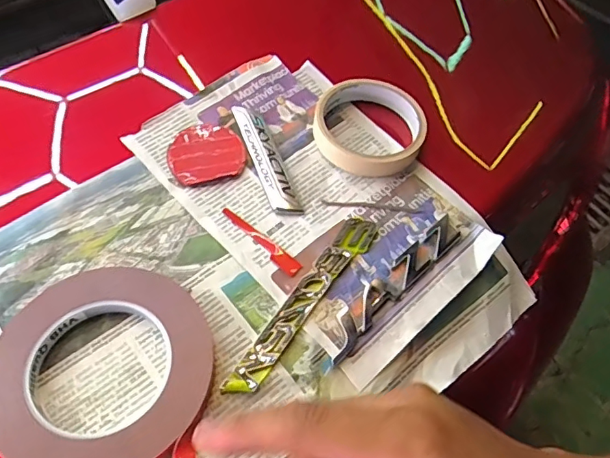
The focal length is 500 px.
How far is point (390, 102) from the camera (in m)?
0.392
